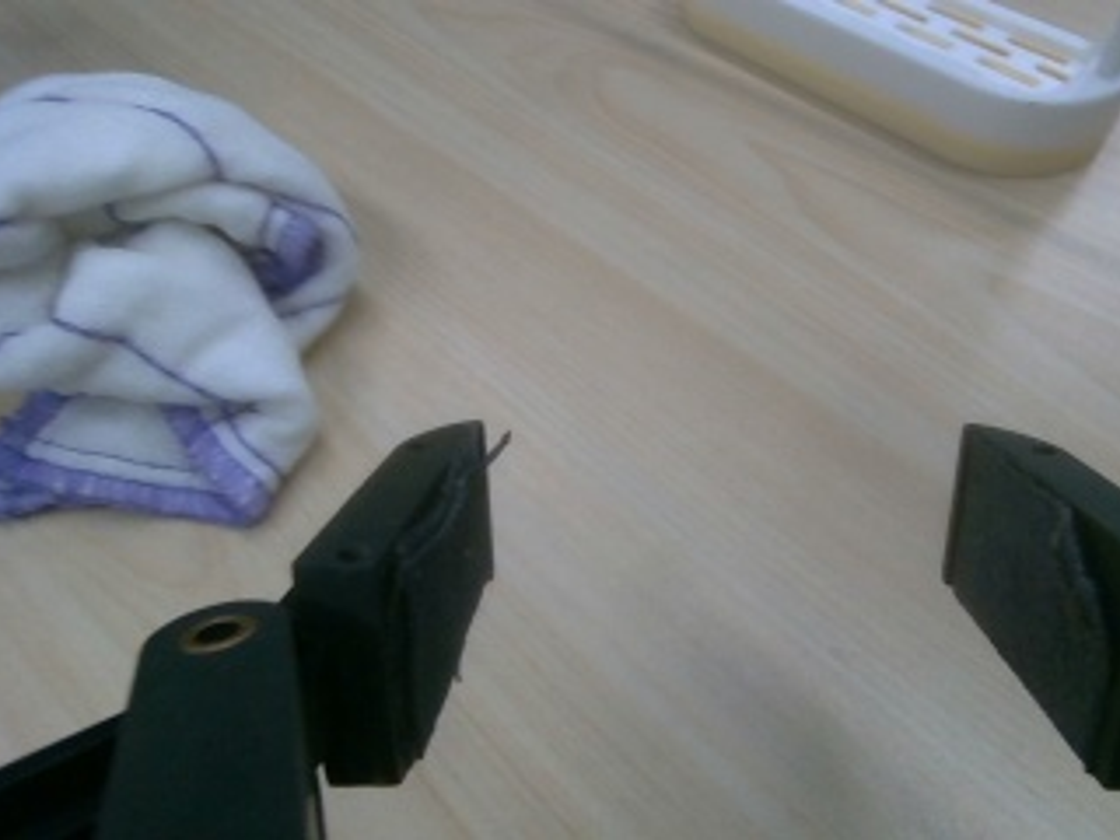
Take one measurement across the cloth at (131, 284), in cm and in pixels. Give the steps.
True size ≈ 9.9 cm
Endpoints: (125, 506), (137, 79)
Apparent size = √((137 − 125)² + (506 − 79)²) = 427 px
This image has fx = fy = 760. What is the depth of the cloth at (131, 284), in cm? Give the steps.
Depth = focal length × true size / apparent size = 760 × 9.9 / 427 = 17.6 cm
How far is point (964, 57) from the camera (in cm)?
24.7
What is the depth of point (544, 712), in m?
0.144
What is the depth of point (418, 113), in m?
0.259
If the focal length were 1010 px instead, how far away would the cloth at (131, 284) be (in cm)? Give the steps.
Depth = focal length × true size / apparent size = 1010 × 9.9 / 427 = 23.4 cm
